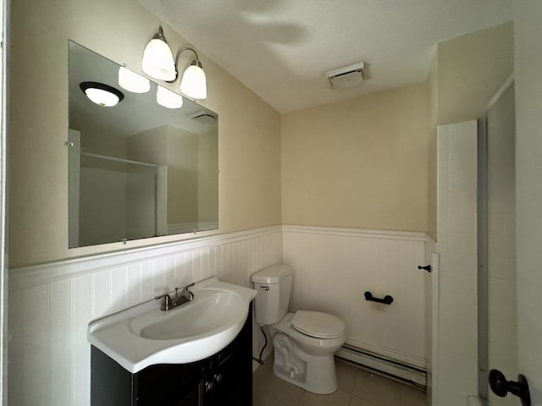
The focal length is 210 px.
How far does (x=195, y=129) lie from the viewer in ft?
4.00

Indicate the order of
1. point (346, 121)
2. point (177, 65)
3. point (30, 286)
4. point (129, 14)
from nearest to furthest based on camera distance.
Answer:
point (30, 286) < point (129, 14) < point (177, 65) < point (346, 121)

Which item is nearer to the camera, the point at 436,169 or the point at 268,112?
the point at 436,169

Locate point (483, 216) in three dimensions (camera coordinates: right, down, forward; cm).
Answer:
(109, 7, 105)

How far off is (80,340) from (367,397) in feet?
5.67

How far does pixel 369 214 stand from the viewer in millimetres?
1687

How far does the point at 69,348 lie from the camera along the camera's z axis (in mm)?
722

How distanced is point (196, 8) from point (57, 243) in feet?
3.74

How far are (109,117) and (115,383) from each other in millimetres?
1005

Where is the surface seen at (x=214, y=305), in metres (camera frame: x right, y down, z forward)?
(-0.29, 0.53, 1.06)

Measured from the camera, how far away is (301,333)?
1479 mm

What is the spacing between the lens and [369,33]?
1.10 m

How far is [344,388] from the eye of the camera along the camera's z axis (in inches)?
58.1

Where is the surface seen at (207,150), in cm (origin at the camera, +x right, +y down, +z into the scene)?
(-40, -33, 129)

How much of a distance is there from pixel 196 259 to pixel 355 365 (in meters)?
1.59

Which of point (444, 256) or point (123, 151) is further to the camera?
point (444, 256)

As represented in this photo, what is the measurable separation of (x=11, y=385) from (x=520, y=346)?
54.9 inches

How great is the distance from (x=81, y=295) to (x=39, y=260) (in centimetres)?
18

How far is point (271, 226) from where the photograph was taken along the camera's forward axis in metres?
1.87

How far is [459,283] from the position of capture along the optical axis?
1.09m

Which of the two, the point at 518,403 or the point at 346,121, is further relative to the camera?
the point at 346,121

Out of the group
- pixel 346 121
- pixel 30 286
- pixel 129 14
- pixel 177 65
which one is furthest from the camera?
pixel 346 121

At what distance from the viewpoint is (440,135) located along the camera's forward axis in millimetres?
1127
